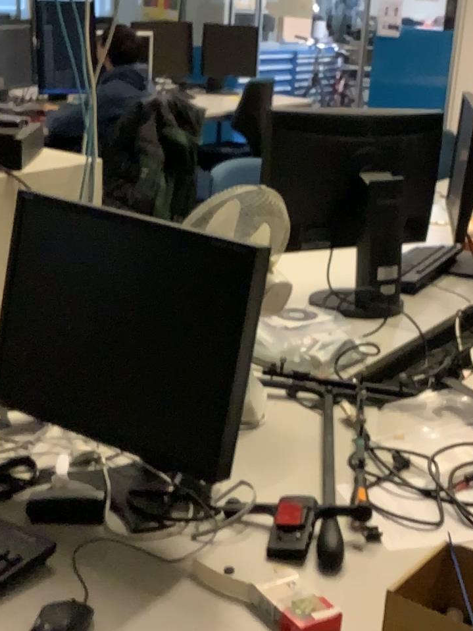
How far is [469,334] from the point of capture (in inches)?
98.7

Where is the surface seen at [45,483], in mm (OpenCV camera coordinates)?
(-293, 256, 1640)

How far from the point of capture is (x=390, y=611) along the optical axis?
1238 mm

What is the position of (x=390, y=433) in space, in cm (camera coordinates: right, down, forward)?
(28, 21, 190)

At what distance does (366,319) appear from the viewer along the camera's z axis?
2442 mm

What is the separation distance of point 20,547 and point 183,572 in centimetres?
22

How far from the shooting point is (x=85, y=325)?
160 centimetres

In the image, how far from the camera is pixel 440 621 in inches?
47.2

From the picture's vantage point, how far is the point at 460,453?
6.08 ft

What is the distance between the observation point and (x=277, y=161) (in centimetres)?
259

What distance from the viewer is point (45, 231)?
1621 millimetres

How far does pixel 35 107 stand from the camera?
222 cm

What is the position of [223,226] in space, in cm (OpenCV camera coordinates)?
(-2, -15, 176)
